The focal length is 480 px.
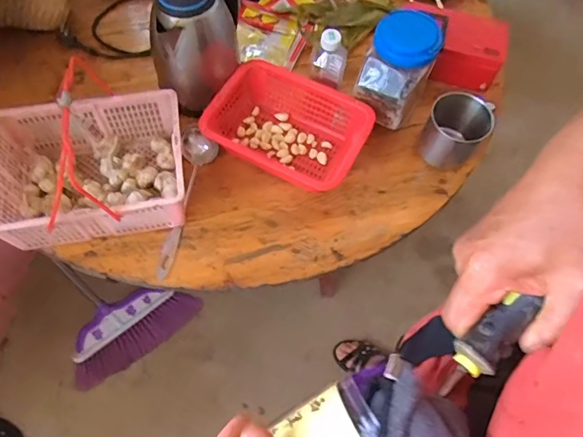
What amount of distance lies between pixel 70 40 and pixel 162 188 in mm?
387

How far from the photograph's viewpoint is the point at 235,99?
842mm

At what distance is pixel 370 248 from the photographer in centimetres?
77.1

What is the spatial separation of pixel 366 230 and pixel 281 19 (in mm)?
478

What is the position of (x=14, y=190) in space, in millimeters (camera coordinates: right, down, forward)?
(-438, -45, 742)

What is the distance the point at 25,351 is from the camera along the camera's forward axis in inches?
49.69

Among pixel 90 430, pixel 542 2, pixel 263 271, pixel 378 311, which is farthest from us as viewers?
pixel 542 2

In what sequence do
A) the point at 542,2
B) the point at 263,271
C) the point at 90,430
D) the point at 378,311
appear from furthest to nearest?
the point at 542,2, the point at 378,311, the point at 90,430, the point at 263,271

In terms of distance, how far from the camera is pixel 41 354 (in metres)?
1.271

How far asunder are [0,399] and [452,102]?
128.6cm

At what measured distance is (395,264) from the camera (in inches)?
55.57

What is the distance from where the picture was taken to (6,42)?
0.874 meters

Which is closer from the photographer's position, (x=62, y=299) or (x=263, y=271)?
(x=263, y=271)

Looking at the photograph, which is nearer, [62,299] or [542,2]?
[62,299]

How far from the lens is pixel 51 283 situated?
1284mm

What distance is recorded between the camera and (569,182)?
263 mm

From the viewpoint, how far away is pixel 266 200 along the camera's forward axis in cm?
80.6

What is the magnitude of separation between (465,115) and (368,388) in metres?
0.665

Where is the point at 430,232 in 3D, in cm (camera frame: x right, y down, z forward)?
(40.5, 4.1, 139.6)

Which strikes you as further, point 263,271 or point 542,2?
point 542,2

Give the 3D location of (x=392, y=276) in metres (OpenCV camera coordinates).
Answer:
(0.301, 0.173, 1.421)

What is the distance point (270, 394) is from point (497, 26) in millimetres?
1039

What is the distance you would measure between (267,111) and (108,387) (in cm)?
85.8
